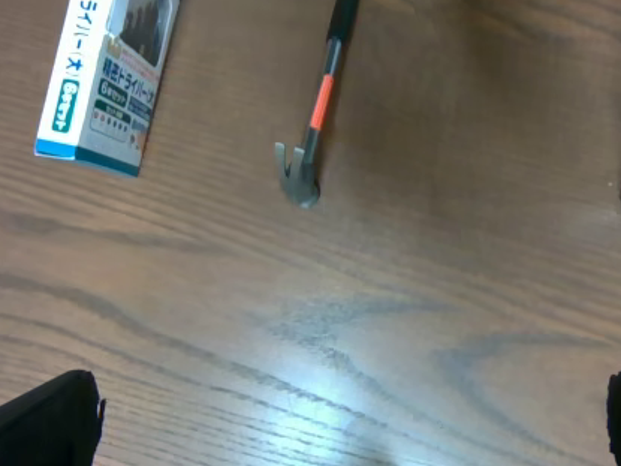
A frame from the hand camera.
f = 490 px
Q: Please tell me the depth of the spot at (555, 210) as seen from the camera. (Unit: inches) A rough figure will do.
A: Looks like 11 in.
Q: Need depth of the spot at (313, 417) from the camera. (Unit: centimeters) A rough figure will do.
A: Roughly 31 cm.
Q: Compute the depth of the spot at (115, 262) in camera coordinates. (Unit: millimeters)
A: About 333 mm.
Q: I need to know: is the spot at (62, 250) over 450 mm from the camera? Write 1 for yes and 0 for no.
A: 0
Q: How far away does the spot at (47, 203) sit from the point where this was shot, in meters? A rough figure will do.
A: The camera is 0.34 m from the spot at (47, 203).
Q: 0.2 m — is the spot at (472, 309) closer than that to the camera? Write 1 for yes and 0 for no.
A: 0
